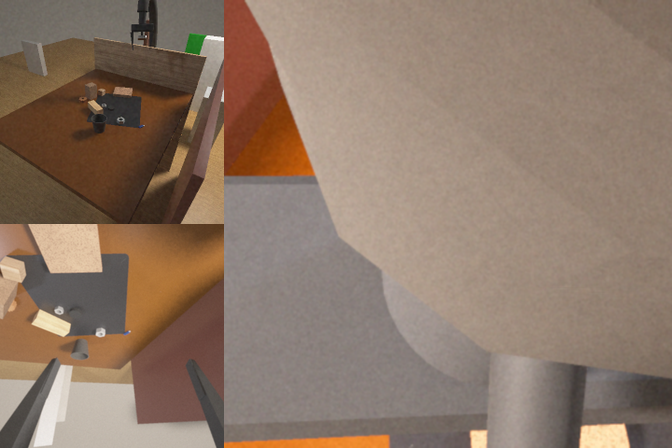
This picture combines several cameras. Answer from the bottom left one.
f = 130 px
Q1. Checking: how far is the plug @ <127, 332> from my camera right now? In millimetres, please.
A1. Roughly 603 mm.

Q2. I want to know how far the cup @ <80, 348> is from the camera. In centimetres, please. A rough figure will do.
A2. Roughly 61 cm.

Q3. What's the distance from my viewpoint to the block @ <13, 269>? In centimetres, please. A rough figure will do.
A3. Roughly 33 cm.

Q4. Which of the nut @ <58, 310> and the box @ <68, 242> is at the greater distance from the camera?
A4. The nut.

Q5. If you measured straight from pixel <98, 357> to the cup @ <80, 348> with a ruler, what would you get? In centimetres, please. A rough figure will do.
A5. Roughly 25 cm.

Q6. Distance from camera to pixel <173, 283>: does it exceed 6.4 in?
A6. Yes.

